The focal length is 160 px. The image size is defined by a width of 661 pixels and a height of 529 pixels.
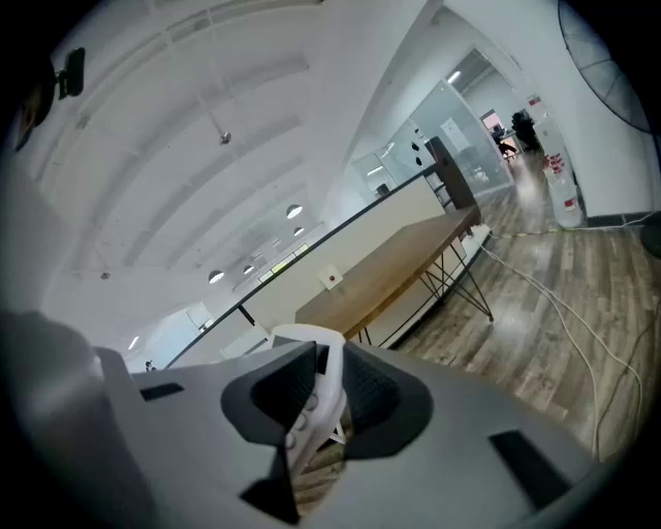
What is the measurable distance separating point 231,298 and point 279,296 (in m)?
4.806

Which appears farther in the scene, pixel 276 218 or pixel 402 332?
pixel 276 218

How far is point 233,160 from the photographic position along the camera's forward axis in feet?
8.809

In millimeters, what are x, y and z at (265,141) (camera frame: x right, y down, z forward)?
(-1469, -2747, 2762)

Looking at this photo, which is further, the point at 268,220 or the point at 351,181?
the point at 268,220

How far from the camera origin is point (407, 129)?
281.1 cm

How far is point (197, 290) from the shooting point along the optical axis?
4.196 meters

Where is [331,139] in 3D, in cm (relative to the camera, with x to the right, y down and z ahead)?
(-2.8, -259.0, 272.2)

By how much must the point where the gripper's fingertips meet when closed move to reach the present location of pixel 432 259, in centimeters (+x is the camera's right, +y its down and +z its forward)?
(34.7, -7.1, 37.2)

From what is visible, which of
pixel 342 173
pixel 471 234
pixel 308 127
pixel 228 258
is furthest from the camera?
pixel 228 258

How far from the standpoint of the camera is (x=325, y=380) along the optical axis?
95 mm

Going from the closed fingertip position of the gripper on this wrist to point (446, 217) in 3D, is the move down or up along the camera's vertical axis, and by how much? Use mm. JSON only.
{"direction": "up", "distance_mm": 296}

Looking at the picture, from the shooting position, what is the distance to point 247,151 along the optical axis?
2.702m

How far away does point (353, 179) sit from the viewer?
3.852m

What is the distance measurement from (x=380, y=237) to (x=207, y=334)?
142.0 cm

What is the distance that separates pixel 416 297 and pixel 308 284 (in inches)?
34.05

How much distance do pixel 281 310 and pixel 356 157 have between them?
4339 mm

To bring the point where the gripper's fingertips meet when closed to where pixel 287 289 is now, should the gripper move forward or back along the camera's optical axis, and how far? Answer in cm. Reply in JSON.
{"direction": "forward", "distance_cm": 86.0}

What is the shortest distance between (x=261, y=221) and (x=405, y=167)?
15.299ft

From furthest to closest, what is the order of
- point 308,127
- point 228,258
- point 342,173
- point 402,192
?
point 228,258 > point 342,173 > point 308,127 > point 402,192

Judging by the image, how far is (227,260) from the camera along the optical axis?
175.07 inches

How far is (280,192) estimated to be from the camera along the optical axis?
14.206 ft

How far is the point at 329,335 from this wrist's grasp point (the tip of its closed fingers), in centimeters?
0.6

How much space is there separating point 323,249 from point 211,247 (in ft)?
15.681

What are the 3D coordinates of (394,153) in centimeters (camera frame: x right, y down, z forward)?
(172.5, -312.7, 365.4)

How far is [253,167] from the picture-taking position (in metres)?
3.176

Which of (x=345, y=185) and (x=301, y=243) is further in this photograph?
(x=301, y=243)
